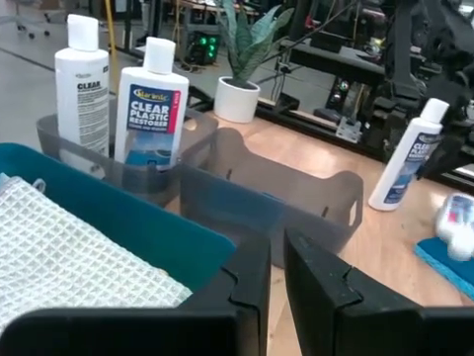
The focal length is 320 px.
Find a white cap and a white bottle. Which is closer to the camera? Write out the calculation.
White cap: at (159, 45), depth ≈ 29.2 cm
White bottle: at (421, 134), depth ≈ 44.6 cm
Depths: 29.2 < 44.6
Closer to the camera: white cap
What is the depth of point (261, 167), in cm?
43.9
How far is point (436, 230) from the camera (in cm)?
47.3
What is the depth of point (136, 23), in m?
4.31
